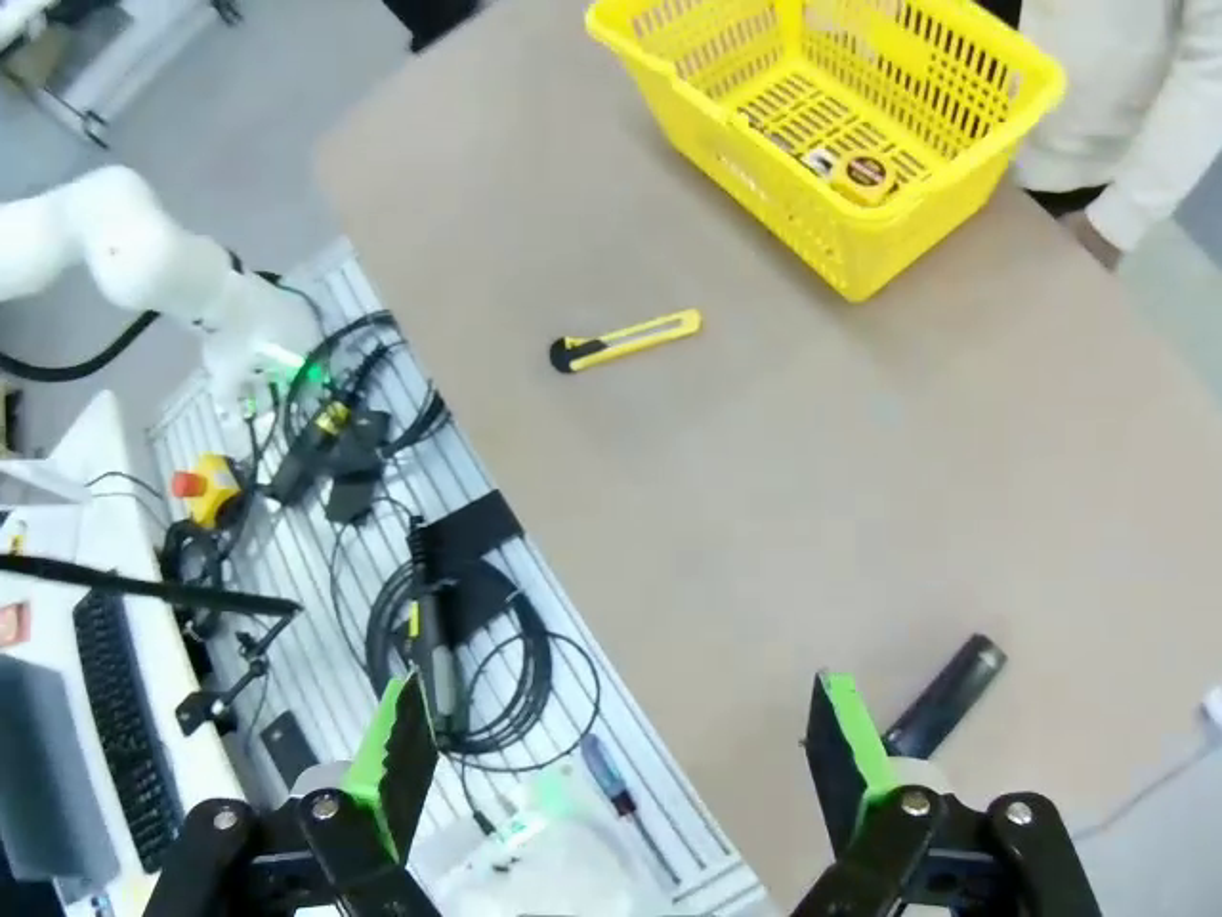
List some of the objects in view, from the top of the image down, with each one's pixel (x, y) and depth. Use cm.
- yellow plastic basket: [940, 92]; 52.7 cm
- yellow utility knife: [568, 354]; 63.8 cm
- black cylindrical object: [951, 694]; 44.9 cm
- black keyboard: [140, 772]; 73.1 cm
- screwdriver: [608, 778]; 66.8 cm

